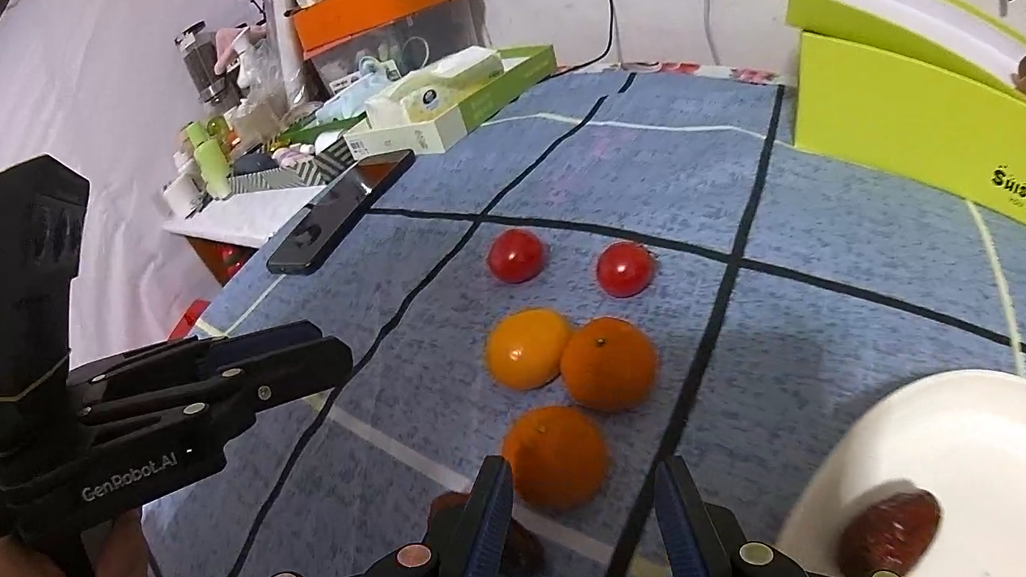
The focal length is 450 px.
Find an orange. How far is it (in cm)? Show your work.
Position in the image: (556, 456)
Opposite edges: (537, 407), (578, 507)
Span in the image = √((578 − 537)² + (507 − 407)²) = 108 px
Actual span ≈ 3.6 cm
Distance = focal length × actual span / span in the image = 450 × 3.6 / 108 = 15.0 cm
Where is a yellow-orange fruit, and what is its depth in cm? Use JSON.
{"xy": [526, 348], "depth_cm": 17.6}
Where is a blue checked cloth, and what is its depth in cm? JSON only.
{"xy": [860, 214], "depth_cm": 22.7}
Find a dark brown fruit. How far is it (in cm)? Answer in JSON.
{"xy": [522, 553], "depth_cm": 13.4}
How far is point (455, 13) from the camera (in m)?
0.530
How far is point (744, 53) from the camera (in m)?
0.479
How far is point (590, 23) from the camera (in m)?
0.531
